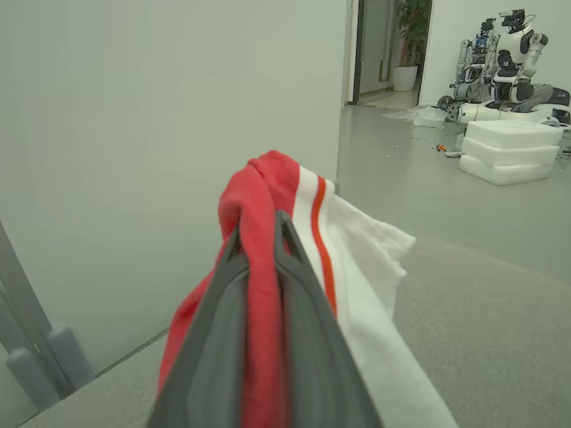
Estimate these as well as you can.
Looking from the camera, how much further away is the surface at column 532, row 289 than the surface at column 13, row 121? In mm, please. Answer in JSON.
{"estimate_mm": 72}
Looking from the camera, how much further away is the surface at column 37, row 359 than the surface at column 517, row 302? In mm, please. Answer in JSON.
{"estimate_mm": 72}
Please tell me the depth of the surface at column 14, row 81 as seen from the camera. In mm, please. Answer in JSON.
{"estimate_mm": 359}
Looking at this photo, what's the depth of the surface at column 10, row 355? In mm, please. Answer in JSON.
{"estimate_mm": 455}
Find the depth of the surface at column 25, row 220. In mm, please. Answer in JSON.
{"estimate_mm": 420}
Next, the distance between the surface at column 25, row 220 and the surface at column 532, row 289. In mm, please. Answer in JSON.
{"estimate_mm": 779}
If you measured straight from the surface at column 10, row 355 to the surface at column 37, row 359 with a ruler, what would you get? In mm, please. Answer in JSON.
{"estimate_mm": 47}
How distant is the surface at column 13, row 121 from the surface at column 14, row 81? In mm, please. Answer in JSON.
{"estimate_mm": 57}
